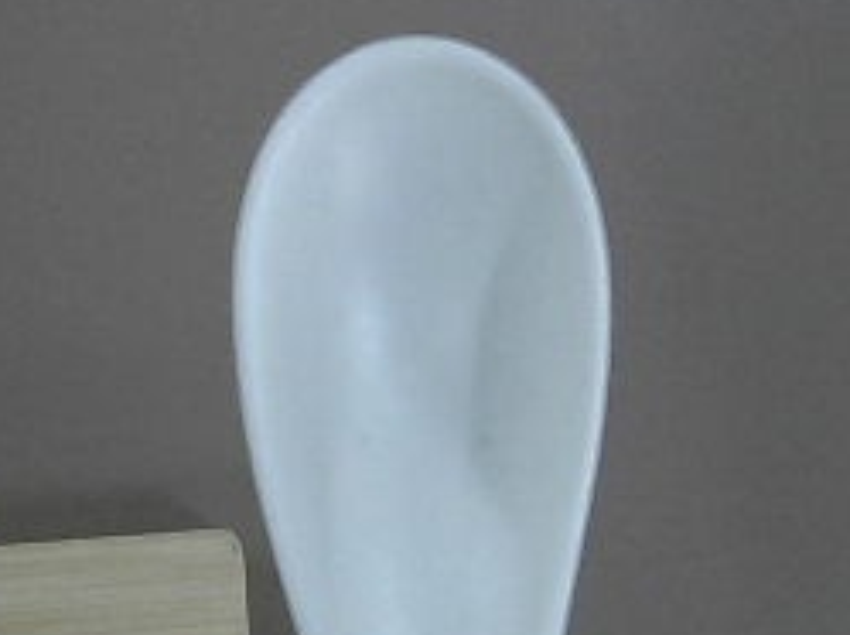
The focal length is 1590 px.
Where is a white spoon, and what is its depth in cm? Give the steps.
Location: (421, 244)
Opposite edges: (267, 525), (582, 525)
Size in pixels = 582 - 267 = 315 px
True size ≈ 3.2 cm
Distance from the camera = focal length · true size / size in pixels = 1590 · 3.2 / 315 = 16.2 cm
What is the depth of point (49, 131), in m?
0.286
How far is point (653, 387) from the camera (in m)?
0.302
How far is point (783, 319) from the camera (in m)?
0.311
